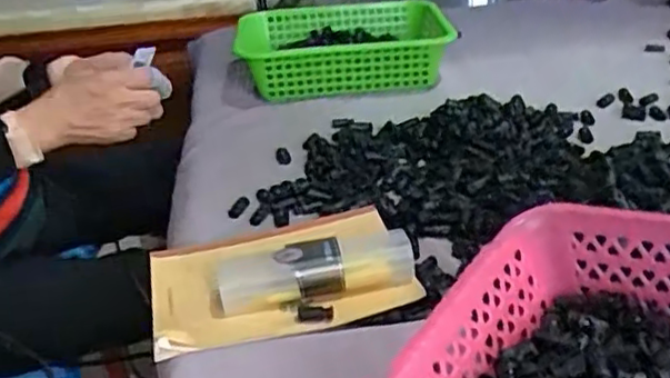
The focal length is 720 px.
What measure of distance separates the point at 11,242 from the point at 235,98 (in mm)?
357

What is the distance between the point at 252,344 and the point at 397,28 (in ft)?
2.292

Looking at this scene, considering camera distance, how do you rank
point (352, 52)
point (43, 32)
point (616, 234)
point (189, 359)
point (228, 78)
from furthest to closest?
point (43, 32), point (228, 78), point (352, 52), point (189, 359), point (616, 234)

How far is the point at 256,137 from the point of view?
2.915ft

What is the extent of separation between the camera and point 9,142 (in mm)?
734

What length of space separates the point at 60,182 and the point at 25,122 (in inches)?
3.73

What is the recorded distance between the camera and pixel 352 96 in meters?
0.995

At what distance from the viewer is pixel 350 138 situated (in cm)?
86.6

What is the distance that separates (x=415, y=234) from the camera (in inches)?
26.16

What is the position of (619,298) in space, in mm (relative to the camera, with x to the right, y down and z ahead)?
(182, 70, 459)

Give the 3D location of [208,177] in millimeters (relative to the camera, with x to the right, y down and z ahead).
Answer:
(-141, -13, 805)

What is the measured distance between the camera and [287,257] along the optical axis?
1.930 feet

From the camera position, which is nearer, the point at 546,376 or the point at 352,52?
the point at 546,376

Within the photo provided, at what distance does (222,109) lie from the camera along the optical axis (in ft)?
3.240

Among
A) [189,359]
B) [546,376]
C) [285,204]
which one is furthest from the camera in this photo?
[285,204]

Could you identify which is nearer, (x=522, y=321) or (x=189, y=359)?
(x=522, y=321)

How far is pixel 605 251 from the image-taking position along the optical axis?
45.9cm

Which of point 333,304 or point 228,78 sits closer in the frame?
point 333,304

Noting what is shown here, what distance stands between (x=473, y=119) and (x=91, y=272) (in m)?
0.454

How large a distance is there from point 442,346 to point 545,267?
4.05 inches

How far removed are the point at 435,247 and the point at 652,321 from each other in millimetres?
247

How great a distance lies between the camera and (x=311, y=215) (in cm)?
71.6

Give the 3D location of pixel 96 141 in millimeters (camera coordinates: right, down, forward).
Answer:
(-260, -52, 789)
